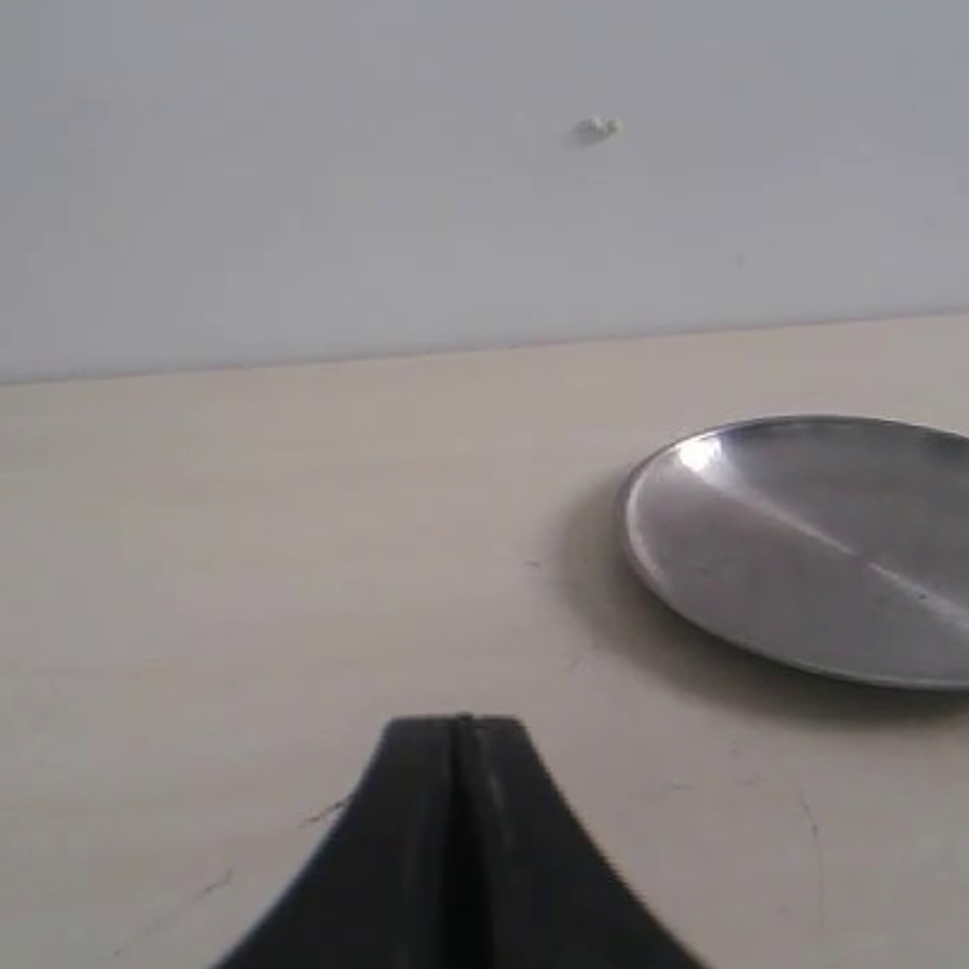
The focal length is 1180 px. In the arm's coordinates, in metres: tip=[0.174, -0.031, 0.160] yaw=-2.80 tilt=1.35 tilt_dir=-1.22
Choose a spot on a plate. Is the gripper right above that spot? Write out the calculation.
Plate: at (900, 554)
Going straight down, the gripper lands: below the picture
Offset right in the picture ≈ 0.178 m
Offset up in the picture ≈ 0.321 m
Picture right, in the arm's axes = (cos(yaw), sin(yaw)) = (cos(-2.80), sin(-2.80)) = (-0.942, -0.335)
Picture up, in the arm's axes = (-sin(yaw), cos(yaw)) = (0.335, -0.942)
Move = offset right × picture right + offset up × picture up = 0.178 × (-0.942, -0.335) + 0.321 × (0.335, -0.942) = (-0.060, -0.362) m
New position = tip + move = (0.174, -0.031) + (-0.060, -0.362) = (0.114, -0.393) m
Distance to move = √((-0.060)² + (-0.362)²) = 0.367 m
Lined up (within 0.02 m)? 0.367 ≥ 0.02, so no
